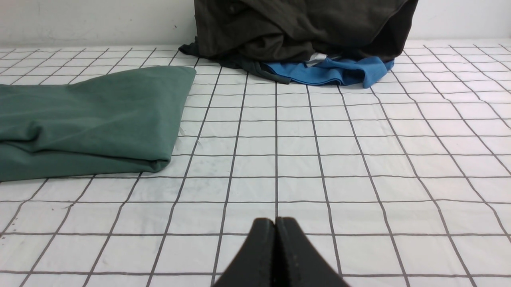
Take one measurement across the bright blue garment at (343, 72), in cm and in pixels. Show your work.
Real size: about 17.0 cm
Endpoints: (277, 74), (387, 71)
Size in the image = sqrt((387 - 277)^2 + (74 - 71)^2) = 110 px
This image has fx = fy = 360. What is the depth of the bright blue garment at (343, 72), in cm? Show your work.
Distance from the camera = focal length * real size / size in the image = 360 * 17.0 / 110 = 55.6 cm
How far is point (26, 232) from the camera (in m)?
0.316
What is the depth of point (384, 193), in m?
0.354
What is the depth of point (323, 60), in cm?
57.3
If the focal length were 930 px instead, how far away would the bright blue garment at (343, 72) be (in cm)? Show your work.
Distance from the camera = focal length * real size / size in the image = 930 * 17.0 / 110 = 143.7 cm
